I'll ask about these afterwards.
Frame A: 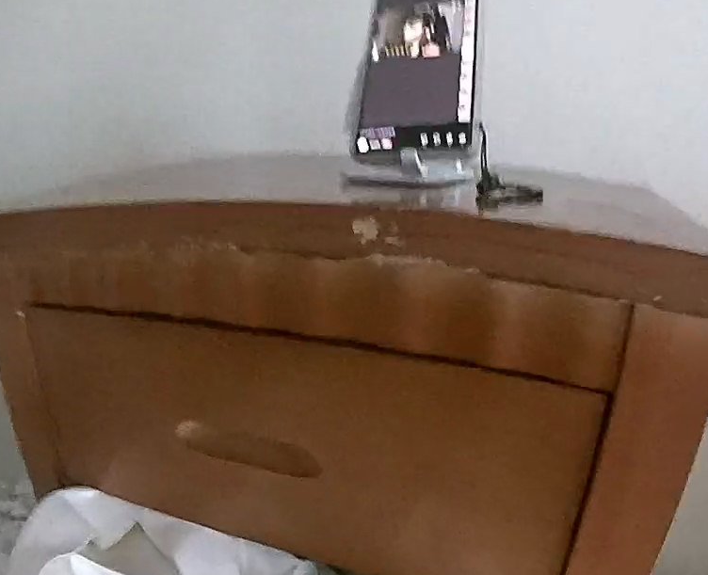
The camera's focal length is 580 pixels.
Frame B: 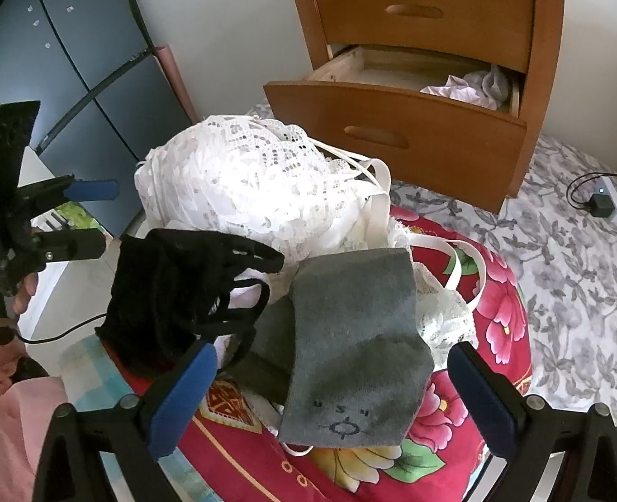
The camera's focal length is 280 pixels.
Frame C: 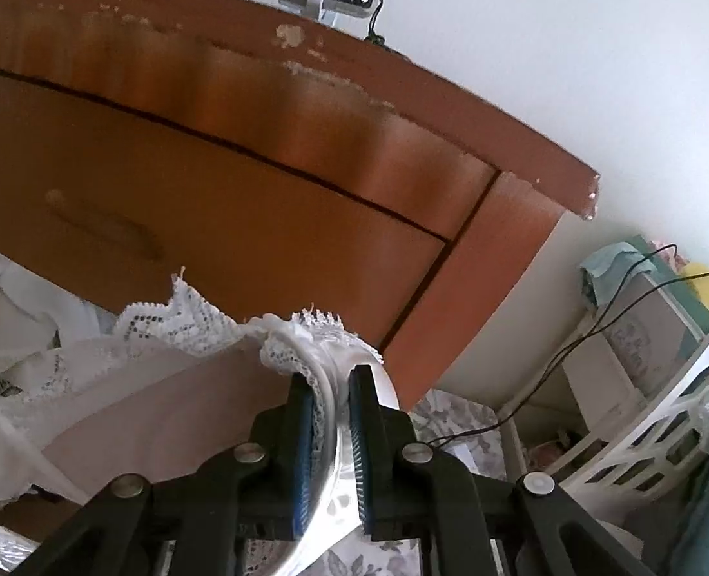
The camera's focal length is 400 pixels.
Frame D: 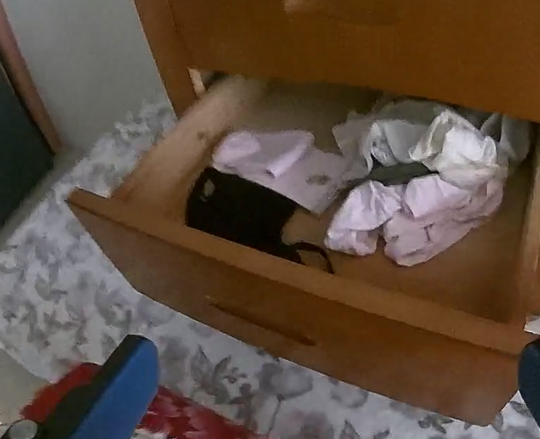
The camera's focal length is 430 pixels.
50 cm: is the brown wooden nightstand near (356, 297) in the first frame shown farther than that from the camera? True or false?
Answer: False
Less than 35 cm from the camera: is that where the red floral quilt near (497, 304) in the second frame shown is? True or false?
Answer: True
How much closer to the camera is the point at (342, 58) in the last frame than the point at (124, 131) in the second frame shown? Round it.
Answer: 85 cm
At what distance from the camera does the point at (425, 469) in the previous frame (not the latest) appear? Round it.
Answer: About 7 cm
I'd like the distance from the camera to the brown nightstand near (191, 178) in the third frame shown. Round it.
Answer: About 19 cm
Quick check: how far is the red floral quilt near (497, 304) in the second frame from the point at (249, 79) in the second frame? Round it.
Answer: About 139 cm
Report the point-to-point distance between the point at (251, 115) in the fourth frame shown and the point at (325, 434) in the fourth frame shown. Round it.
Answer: About 39 cm
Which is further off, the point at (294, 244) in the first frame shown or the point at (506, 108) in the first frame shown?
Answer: The point at (506, 108) in the first frame shown
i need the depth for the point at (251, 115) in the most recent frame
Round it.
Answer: About 53 cm
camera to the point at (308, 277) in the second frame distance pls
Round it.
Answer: About 18 cm
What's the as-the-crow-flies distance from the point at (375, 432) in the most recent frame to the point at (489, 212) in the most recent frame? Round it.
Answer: About 26 cm
